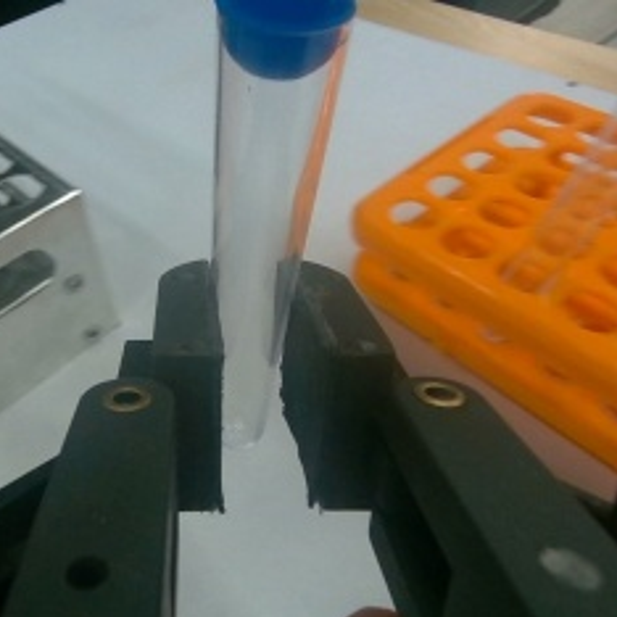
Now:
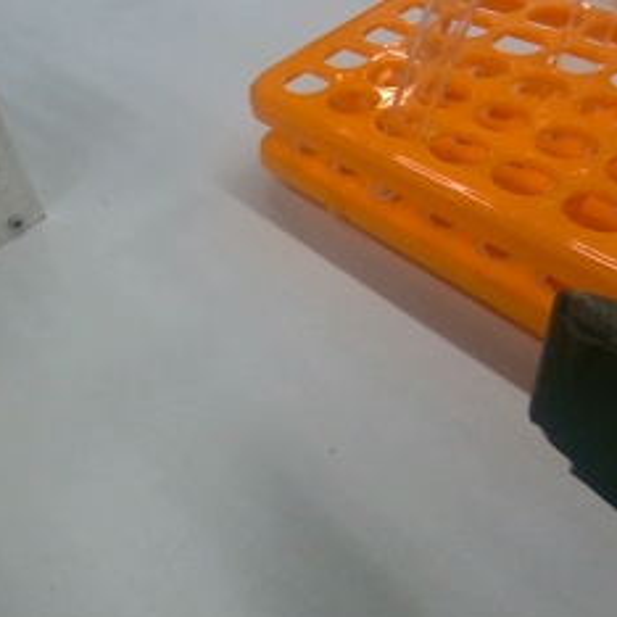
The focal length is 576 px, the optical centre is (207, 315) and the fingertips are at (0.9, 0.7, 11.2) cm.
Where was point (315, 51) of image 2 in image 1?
[418, 177]
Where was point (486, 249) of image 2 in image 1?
[609, 410]
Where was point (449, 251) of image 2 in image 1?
[570, 410]
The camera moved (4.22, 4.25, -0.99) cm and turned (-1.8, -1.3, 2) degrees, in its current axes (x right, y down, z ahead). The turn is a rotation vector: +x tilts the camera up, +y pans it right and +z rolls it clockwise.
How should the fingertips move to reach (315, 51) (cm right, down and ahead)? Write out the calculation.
In image 1: (418, 177)
Lens distortion: small
Without the rotation = (418, 177) rotated by (1.8, 1.3, -2) degrees = (429, 149)
Shift in x = 429 - 315 = 114 px
Pixels from centre = 429 - 207 = 222 px
Depth = (focal length * move right - pixels from centre * move ahead) / shift = (576 * 4.22 - 222 * (-0.99)) / 114 = (2430.72 - (-219.78)) / 114 = 2650.5 / 114 = 23.2 cm
Right of the camera = (x - centre x) * depth / focal length = (315 - 207) * 23.2 / 576 = 4.3 cm
Down from the camera = (y - centre y) * depth / focal length = (51 - 315) * 23.2 / 576 = -10.6 cm
Offset = (right, down, depth) - fingertips = (4.3, -10.6, 23.2) - (0.9, 0.7, 11.2) = (3.4, -11.3, 12.0) cm
Between the fingers? no
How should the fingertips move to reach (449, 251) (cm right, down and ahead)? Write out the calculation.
In image 1: (570, 410)
Lens distortion: small
Without the rotation = (570, 410) rotated by (1.8, 1.3, -2) degrees = (590, 380)
Shift in x = 590 - 449 = 141 px
Pixels from centre = 590 - 207 = 383 px
Depth = (focal length * move right - pixels from centre * move ahead) / shift = (576 * 4.22 - 383 * (-0.99)) / 141 = (2430.72 - (-379.17)) / 141 = 2809.89 / 141 = 19.9 cm
Right of the camera = (x - centre x) * depth / focal length = (449 - 207) * 19.9 / 576 = 8.4 cm
Down from the camera = (y - centre y) * depth / focal length = (251 - 315) * 19.9 / 576 = -2.2 cm
Offset = (right, down, depth) - fingertips = (8.4, -2.2, 19.9) - (0.9, 0.7, 11.2) = (7.5, -2.9, 8.7) cm
Between the fingers? no
